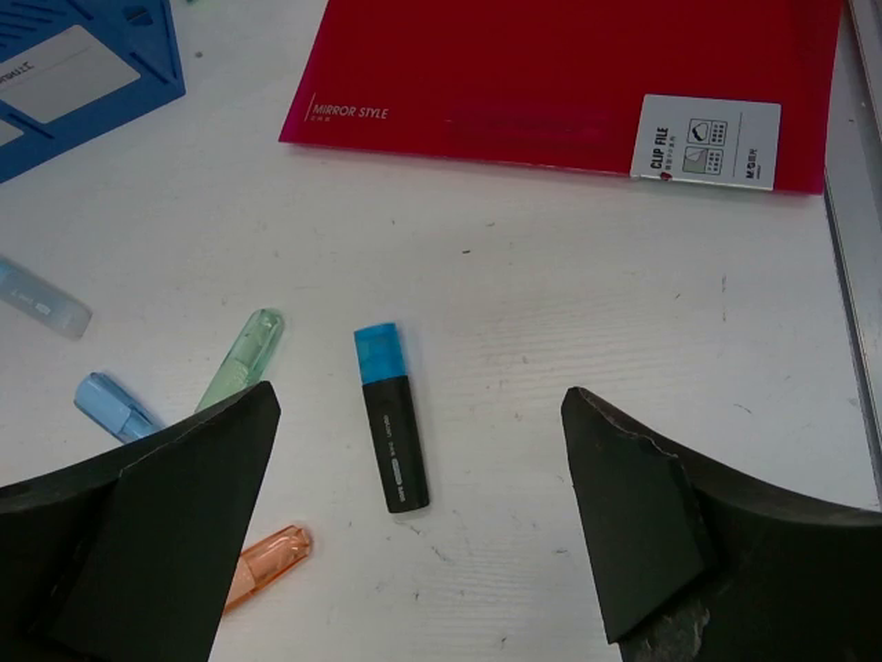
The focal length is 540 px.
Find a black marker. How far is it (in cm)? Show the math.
Location: (392, 435)
Opposite edges: (374, 326), (409, 510)
Apparent size = sqrt((409 - 374)^2 + (510 - 326)^2) = 187 px
Physical size ≈ 10.4 cm
Depth = focal length * physical size / apparent size = 540 * 10.4 / 187 = 30.0 cm
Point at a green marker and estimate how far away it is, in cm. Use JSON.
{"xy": [241, 356], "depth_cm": 33.5}
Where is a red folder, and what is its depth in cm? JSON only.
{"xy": [551, 69], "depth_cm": 32.2}
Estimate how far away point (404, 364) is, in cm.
30.9
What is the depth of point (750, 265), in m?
0.28
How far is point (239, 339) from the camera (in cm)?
33.9
